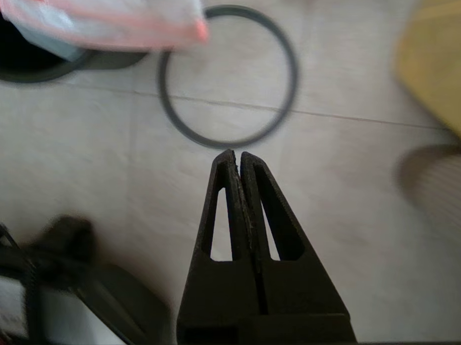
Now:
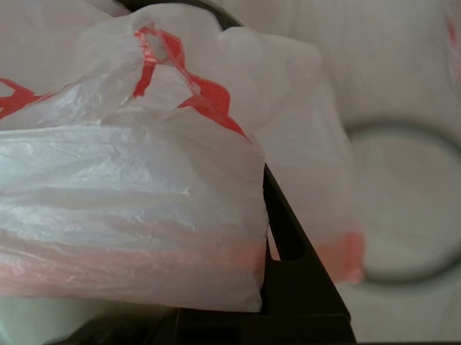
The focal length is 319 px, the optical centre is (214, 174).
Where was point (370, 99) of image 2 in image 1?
out of view
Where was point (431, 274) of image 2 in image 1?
[268, 128]
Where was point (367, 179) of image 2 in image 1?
[215, 56]
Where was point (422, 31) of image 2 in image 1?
out of view
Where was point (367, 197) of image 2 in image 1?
[217, 72]
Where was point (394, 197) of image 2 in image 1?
[235, 68]
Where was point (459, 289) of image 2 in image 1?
[287, 137]
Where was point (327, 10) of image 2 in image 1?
out of view
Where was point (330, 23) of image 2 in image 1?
out of view
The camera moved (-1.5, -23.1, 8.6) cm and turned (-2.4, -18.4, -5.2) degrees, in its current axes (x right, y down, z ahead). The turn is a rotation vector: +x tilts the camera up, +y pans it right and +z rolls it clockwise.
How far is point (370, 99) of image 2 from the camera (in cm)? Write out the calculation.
In image 1: out of view, so can't triangulate
Depth ≈ 40.4 cm
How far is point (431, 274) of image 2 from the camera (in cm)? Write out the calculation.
In image 1: (268, 128)
Lens distortion: small
Corrected for the turn = (268, 128) rotated by (2.4, 18.4, 5.2) degrees = (390, 119)
Disparity in y = 119 - 274 = -155 px
Pixels from centre = 119 - 174 = -55 px
Depth = (focal length * move down - pixels from centre * move ahead) / disparity = (319 * (-23.1) - (-55) * 8.6) / (-155) = (-7368.9 - (-473)) / (-155) = -6895.9 / (-155) = 44.5 cm
